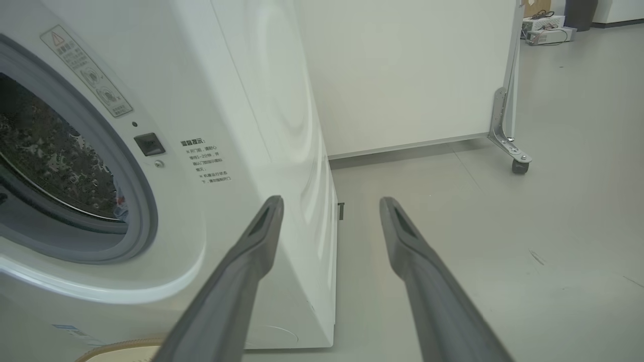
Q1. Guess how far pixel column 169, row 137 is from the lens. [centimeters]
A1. In camera coordinates, pixel column 169, row 137 has a depth of 20.3 centimeters.

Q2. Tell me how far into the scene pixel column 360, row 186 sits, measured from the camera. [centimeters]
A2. In camera coordinates, pixel column 360, row 186 has a depth of 84.8 centimeters.

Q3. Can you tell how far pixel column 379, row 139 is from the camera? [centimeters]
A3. The distance between the lens and pixel column 379, row 139 is 83.3 centimeters.

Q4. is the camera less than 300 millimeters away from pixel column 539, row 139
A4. No.

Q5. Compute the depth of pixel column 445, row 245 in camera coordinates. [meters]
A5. Along the camera's viewing axis, pixel column 445, row 245 is 0.595 meters out.

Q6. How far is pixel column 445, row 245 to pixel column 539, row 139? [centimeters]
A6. Pixel column 445, row 245 and pixel column 539, row 139 sit about 61.3 centimeters from each other.

